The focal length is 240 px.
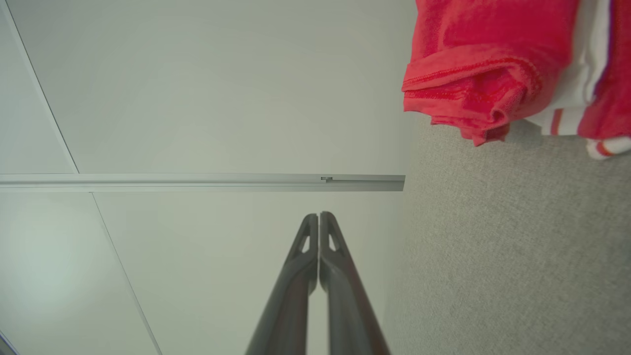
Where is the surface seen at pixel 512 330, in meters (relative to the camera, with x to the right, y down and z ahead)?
(0.140, 0.094, 0.165)

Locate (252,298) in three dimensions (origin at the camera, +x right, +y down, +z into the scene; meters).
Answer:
(-0.238, 0.391, 0.938)

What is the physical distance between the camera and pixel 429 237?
29.5 centimetres

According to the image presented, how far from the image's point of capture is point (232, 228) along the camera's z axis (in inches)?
32.07

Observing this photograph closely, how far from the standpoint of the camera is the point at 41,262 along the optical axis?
885mm

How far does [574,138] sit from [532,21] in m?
0.068

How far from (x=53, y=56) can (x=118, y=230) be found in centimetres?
53.2

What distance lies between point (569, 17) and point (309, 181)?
0.651 m

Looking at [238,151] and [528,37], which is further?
[238,151]

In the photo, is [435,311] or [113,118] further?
[113,118]

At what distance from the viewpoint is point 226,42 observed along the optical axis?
58.9cm

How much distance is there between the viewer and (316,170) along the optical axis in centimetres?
72.1

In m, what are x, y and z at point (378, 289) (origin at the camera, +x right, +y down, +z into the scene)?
(0.242, 0.348, 0.914)

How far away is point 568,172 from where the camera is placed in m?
0.130

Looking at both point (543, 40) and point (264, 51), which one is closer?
point (543, 40)

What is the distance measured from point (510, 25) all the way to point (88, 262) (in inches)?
49.55

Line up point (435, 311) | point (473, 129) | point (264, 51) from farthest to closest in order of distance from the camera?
point (264, 51) > point (435, 311) > point (473, 129)

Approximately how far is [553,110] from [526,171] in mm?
46

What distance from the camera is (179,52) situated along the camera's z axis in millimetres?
599

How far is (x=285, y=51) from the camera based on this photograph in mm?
594

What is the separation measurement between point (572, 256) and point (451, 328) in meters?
0.150

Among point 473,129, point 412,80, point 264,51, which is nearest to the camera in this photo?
point 473,129

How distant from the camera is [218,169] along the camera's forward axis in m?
0.727
